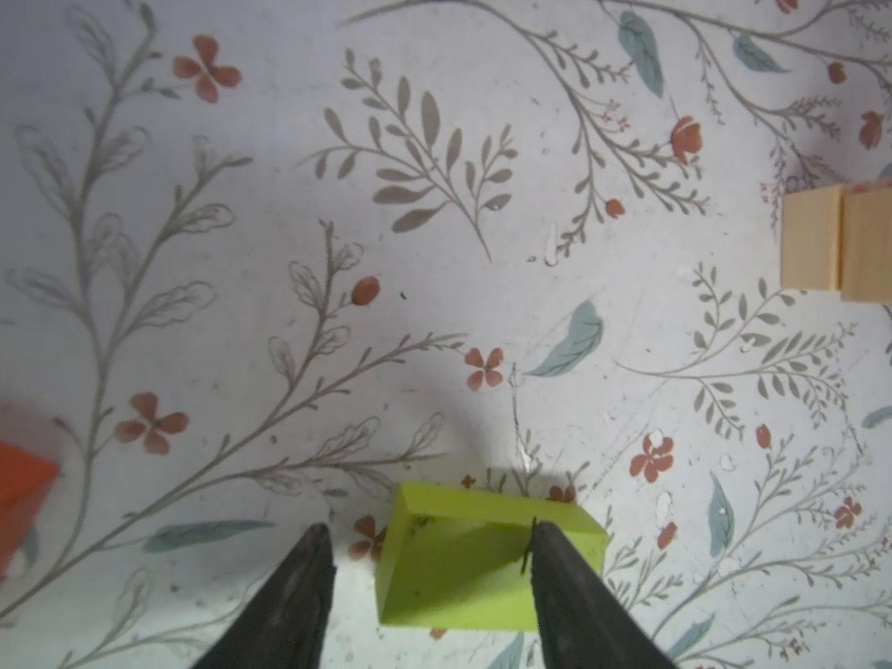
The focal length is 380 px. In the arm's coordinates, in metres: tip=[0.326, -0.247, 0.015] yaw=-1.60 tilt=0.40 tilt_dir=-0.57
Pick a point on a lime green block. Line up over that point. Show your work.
Lime green block: pixel (451, 581)
Where the gripper would land: (435, 548)
Offset right in the image ≈ 0.004 m
Offset up in the image ≈ -0.010 m
Image right, in the arm's axes = (cos(yaw), sin(yaw)) = (cos(-1.60), sin(-1.60)) = (-0.029, -1.000)
Image up, in the arm's axes = (-sin(yaw), cos(yaw)) = (1.000, -0.029)
Move = offset right × image right + offset up × image up = 0.004 × (-0.029, -1.000) + (-0.010) × (1.000, -0.029) = (-0.010, -0.004) m
Target = tip + move = (0.326, -0.247) + (-0.010, -0.004) = (0.316, -0.251) m
Distance to move = √((-0.010)² + (-0.004)²) = 0.011 m
Lined up before moving (within 0.02 m)? 0.011 < 0.02, so yes
